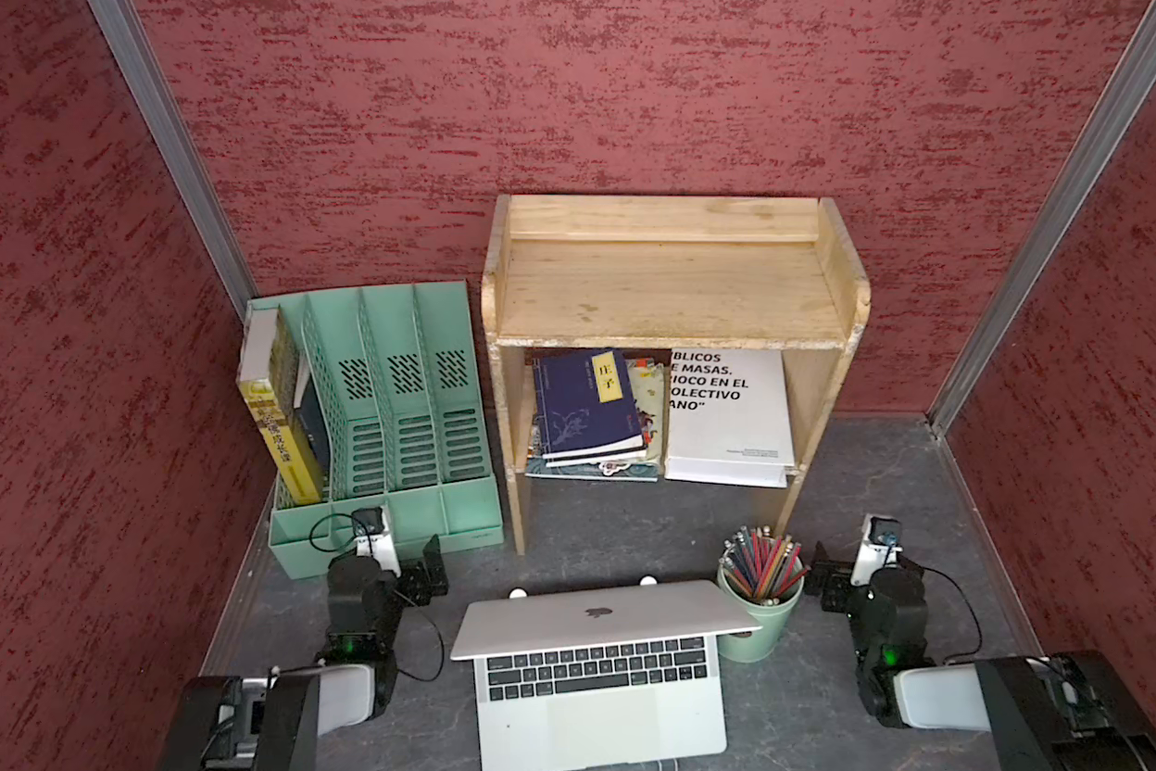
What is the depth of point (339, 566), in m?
0.733
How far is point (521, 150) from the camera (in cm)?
89.5
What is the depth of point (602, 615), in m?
0.734
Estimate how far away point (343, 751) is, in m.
0.856
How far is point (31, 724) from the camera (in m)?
0.673
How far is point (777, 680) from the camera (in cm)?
92.0
